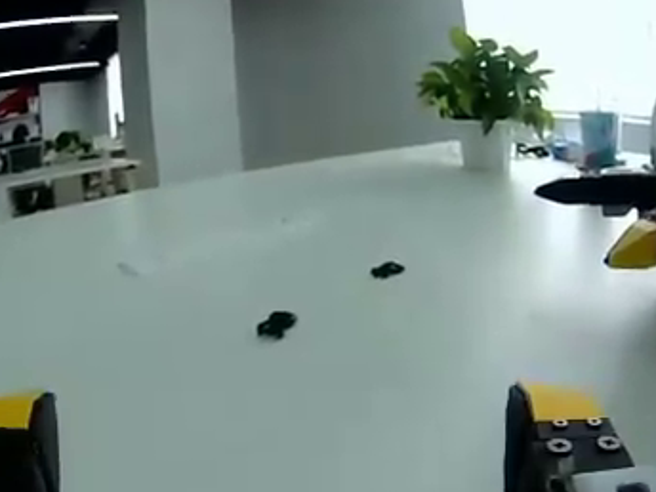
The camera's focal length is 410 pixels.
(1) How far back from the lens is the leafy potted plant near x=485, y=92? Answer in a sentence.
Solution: The leafy potted plant near x=485, y=92 has a depth from the camera of 88.0 centimetres.
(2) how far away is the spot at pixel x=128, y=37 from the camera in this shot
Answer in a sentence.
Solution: The spot at pixel x=128, y=37 appears at a camera distance of 236.3 centimetres.
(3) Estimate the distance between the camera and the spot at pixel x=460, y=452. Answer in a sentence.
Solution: The depth of the spot at pixel x=460, y=452 is 17.3 centimetres.
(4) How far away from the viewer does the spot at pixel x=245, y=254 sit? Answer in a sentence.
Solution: From the look of it, the spot at pixel x=245, y=254 is 46.5 centimetres from the camera.
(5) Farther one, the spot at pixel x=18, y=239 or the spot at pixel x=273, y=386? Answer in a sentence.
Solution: Of the spot at pixel x=18, y=239 and the spot at pixel x=273, y=386, the one farther from the camera is the spot at pixel x=18, y=239.
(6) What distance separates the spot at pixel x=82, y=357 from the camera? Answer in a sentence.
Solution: The camera's distance to the spot at pixel x=82, y=357 comes out to 24.9 centimetres.
